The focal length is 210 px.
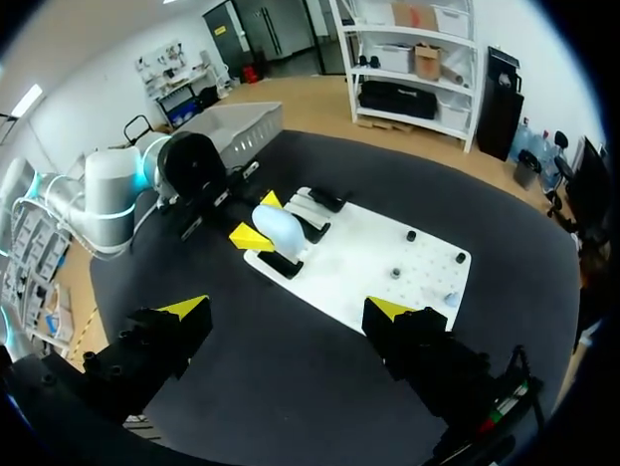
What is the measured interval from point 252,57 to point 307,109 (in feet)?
8.86

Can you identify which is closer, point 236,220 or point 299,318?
point 236,220

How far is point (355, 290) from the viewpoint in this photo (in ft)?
0.81

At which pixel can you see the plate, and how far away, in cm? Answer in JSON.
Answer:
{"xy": [359, 268], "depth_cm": 26.2}

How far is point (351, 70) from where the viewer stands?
4.549 feet

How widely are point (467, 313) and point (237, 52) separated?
537.9 cm

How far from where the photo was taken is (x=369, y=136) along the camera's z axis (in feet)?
5.60

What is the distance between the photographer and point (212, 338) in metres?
0.24

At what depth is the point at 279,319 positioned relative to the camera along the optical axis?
249 millimetres

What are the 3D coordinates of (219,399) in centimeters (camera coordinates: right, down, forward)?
(-11.2, 22.1, 19.2)

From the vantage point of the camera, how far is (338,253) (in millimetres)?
279

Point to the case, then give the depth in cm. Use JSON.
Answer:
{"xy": [279, 225], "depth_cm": 17.7}

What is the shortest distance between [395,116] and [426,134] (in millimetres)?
337

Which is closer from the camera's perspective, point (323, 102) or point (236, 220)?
point (236, 220)

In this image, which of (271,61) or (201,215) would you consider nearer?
(201,215)

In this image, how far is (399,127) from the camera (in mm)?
1658

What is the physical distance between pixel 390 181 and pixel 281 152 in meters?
0.25

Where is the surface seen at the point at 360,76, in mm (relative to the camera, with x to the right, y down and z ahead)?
(570, -1639, 1725)

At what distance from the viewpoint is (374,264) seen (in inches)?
10.27
